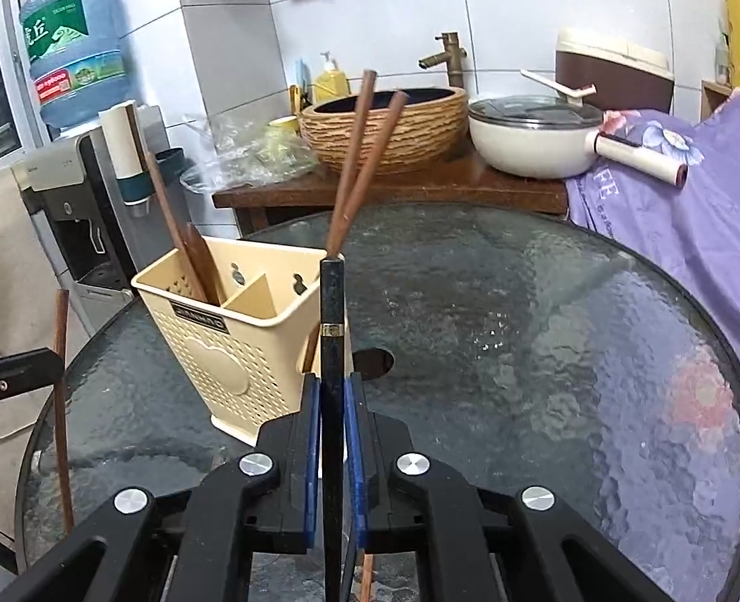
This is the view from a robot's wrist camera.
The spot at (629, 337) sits 13.9 inches from the camera.
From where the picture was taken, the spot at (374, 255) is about 21.8 inches away.
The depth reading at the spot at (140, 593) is 1.9 inches.
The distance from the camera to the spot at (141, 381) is 15.5 inches.
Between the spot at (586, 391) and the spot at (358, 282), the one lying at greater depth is the spot at (358, 282).
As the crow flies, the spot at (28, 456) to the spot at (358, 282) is 17.7 inches.
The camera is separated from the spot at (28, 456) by 11.7 inches.
